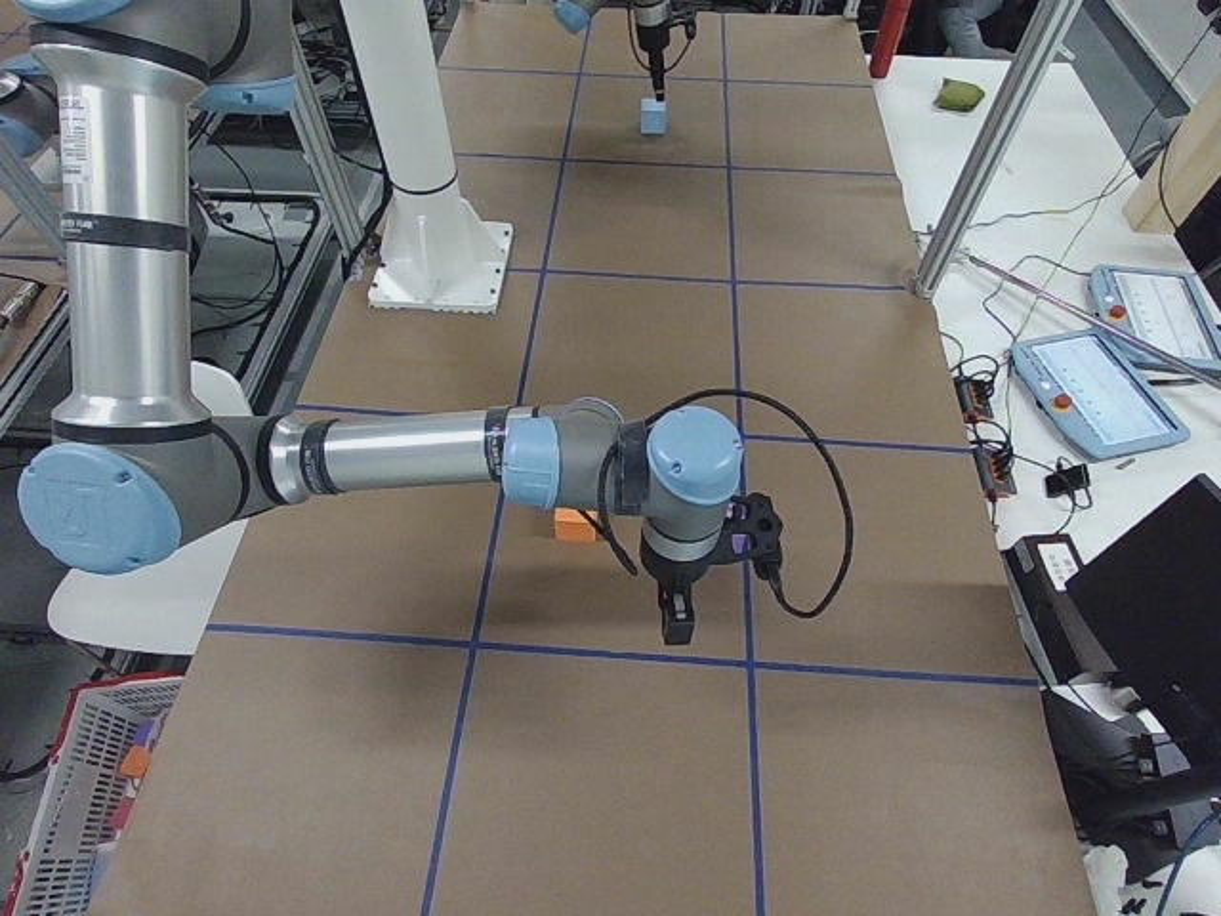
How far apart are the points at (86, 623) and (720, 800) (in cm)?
132.8
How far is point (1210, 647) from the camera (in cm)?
80.7
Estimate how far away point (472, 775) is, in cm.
92.1
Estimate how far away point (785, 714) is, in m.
0.96
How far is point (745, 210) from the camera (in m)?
1.60
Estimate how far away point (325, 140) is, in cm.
124.7
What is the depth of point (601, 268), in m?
1.49
